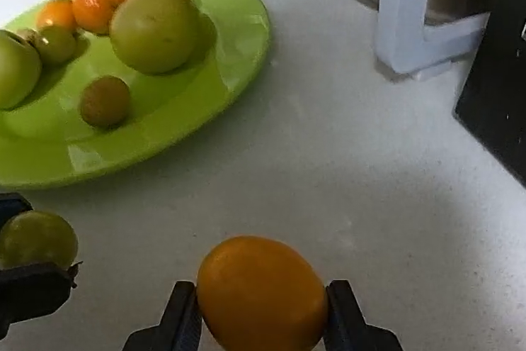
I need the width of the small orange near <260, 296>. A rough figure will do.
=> 0.04 m.
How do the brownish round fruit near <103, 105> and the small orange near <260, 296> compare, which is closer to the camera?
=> The small orange.
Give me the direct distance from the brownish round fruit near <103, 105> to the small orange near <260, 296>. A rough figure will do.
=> 0.15 m.
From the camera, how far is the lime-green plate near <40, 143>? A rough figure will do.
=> 0.21 m.
